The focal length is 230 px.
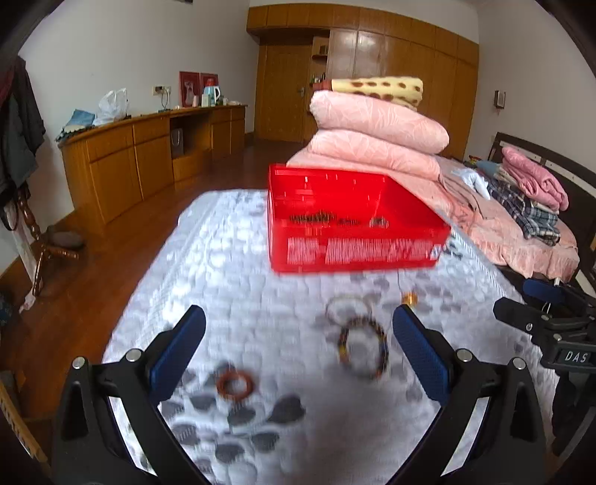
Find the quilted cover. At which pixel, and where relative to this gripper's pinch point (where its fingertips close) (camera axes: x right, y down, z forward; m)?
[238, 269], offset (-0.073, -0.006, 0.136)

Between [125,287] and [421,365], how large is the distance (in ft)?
3.587

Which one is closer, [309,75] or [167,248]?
[167,248]

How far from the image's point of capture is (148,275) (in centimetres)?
23.6

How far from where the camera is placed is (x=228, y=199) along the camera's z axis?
0.423 metres

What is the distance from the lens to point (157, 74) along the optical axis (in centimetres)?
138.2

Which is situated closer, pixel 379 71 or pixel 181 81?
pixel 181 81

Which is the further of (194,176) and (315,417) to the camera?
(194,176)

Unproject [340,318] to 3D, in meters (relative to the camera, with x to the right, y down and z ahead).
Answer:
(0.041, 0.073, 0.220)

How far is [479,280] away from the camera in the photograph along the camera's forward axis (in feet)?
0.919

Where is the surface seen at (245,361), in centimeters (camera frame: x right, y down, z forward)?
(-4.6, 9.7, 17.1)

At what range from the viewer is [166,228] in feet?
3.866

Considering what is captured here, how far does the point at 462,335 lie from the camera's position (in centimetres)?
20.0

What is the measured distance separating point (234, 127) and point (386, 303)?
272.0 cm

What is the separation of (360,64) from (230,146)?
86.49 inches

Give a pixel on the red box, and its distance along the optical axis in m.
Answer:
(353, 239), 0.248 m

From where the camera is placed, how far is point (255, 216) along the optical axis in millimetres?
374

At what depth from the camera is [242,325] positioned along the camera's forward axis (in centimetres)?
20.2

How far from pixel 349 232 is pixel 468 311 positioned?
193 mm
